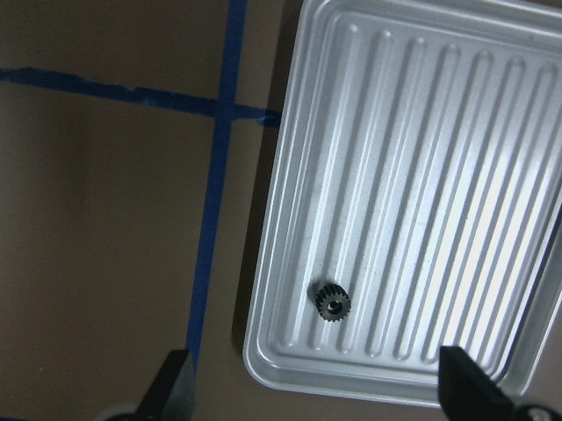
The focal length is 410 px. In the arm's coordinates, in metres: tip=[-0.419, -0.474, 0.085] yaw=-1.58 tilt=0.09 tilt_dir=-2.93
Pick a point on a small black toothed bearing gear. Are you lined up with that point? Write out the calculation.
Small black toothed bearing gear: at (332, 298)
Where the gripper would land: (298, 269)
Gap right in the image ≈ 0.020 m
Gap up in the image ≈ -0.016 m
Image right, in the arm's axes = (cos(yaw), sin(yaw)) = (cos(-1.58), sin(-1.58)) = (-0.009, -1.000)
Image up, in the arm's axes = (-sin(yaw), cos(yaw)) = (1.000, -0.009)
Move = gap right × image right + gap up × image up = 0.020 × (-0.009, -1.000) + (-0.016) × (1.000, -0.009) = (-0.016, -0.020) m
Goal = tip + move = (-0.419, -0.474) + (-0.016, -0.020) = (-0.435, -0.494) m
Length of the move = √((-0.016)² + (-0.020)²) = 0.026 m
Lined up (within 0.02 m)? 0.026 ≥ 0.02, so no
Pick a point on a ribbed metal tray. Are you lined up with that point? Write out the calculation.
Ribbed metal tray: at (414, 190)
Where the gripper would land: (298, 269)
Gap right in the image ≈ 0.073 m
Gap up in the image ≈ 0.050 m
Image right, in the arm's axes = (cos(yaw), sin(yaw)) = (cos(-1.58), sin(-1.58)) = (-0.009, -1.000)
Image up, in the arm's axes = (-sin(yaw), cos(yaw)) = (1.000, -0.009)
Move = gap right × image right + gap up × image up = 0.073 × (-0.009, -1.000) + 0.050 × (1.000, -0.009) = (0.049, -0.073) m
Goal = tip + move = (-0.419, -0.474) + (0.049, -0.073) = (-0.370, -0.547) m
Length of the move = √(0.049² + (-0.073)²) = 0.088 m
Lined up (within 0.02 m)? 0.088 ≥ 0.02, so no
